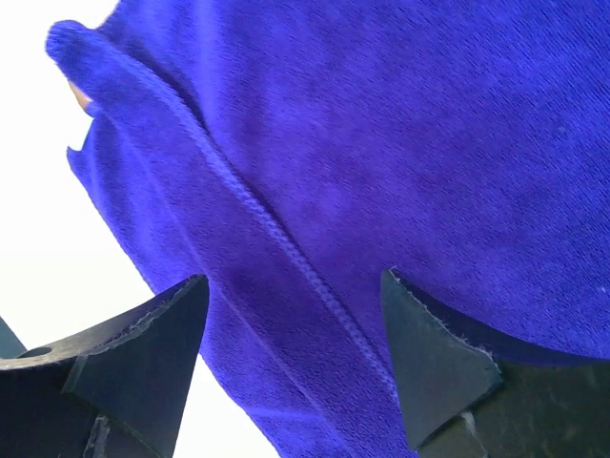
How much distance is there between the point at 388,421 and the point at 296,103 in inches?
5.83

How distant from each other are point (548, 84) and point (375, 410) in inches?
5.89

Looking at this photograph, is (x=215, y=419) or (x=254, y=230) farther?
(x=215, y=419)

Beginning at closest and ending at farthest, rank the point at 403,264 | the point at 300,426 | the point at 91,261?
1. the point at 403,264
2. the point at 300,426
3. the point at 91,261

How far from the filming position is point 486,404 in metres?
0.062

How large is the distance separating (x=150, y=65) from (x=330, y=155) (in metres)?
0.092

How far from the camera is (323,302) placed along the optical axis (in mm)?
168

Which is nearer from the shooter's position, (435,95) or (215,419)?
(435,95)

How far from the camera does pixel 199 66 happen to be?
15.7 centimetres

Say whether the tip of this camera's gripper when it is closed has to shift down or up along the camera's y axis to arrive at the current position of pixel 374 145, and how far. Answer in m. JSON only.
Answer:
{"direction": "up", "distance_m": 0.051}

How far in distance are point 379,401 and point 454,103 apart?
0.131 metres

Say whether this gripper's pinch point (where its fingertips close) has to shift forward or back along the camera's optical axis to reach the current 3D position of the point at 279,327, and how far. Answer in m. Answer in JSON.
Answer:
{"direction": "forward", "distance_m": 0.031}

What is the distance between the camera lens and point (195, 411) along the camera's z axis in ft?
0.791

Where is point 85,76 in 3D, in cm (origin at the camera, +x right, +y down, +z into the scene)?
(-9.5, -6.6, 15.9)

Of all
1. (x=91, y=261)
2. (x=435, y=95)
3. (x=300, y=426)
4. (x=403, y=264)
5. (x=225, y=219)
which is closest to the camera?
(x=435, y=95)

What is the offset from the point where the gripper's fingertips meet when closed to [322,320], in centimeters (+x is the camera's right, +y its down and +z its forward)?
(1.2, 2.1, 2.2)

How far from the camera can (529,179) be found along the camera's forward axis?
124 mm

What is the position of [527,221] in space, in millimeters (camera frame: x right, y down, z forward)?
(75, -3, 127)

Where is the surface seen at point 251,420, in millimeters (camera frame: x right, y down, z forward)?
(-33, 111, 222)

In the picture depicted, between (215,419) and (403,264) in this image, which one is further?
(215,419)

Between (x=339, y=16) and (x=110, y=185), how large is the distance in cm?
14.5

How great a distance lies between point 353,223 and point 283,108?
53 mm

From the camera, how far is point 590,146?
0.376 ft

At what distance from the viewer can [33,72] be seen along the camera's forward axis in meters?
0.202

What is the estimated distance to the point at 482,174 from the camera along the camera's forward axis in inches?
5.02

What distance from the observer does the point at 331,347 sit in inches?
6.86

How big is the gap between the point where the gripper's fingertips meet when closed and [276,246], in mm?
25
